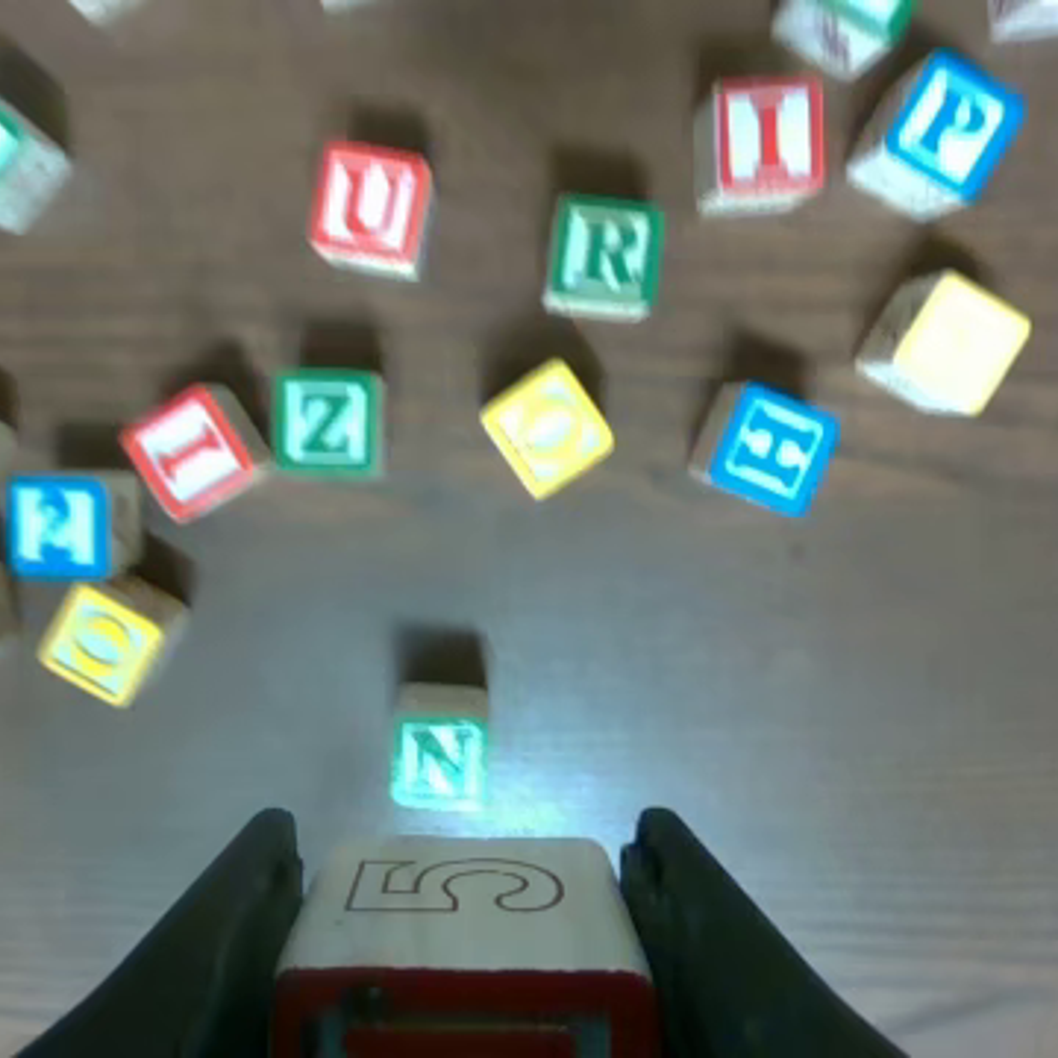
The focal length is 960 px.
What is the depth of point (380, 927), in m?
0.077
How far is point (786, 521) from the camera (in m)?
0.312
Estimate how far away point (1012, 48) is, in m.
0.290
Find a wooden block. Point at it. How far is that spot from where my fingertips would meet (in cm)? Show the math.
Where the fingertips would meet: pixel (438, 868), depth: about 9.5 cm
Wooden block: pixel (947, 339), depth: about 27.3 cm
Ahead = object depth - fingertip depth = 27.3 - 9.5 = 17.8 cm
Right of the fingertips: about 14.5 cm
Down from the fingertips: about -8.9 cm
Distance = sqrt(ahead^2 + right^2 + down^2) = sqrt(17.8^2 + 14.5^2 + (-8.9)^2) = 24.6 cm
